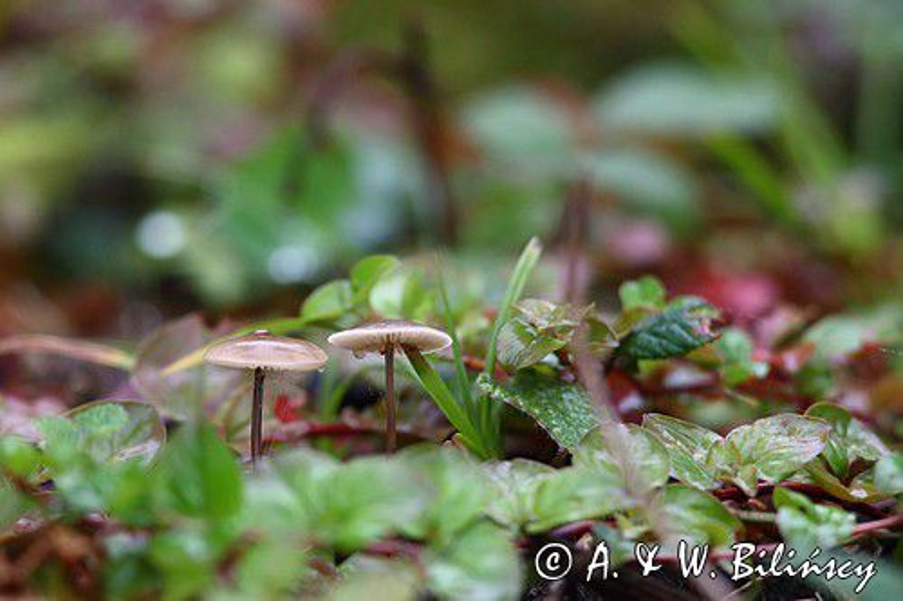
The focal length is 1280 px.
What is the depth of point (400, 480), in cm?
24.3
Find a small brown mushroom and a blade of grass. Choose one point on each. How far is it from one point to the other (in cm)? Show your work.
Small brown mushroom: pixel (387, 347), depth: about 28.9 cm
Blade of grass: pixel (497, 327), depth: about 31.1 cm
Gap in the image plane: about 2.6 cm
Depth gap = 31.1 - 28.9 = 2.2 cm
Distance = sqrt(gap in the image plane^2 + depth gap^2) = sqrt(2.6^2 + 2.2^2) = 3.4 cm
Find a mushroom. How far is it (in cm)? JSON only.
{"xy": [264, 361], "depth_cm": 27.5}
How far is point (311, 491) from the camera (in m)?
0.24
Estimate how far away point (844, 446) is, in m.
0.30
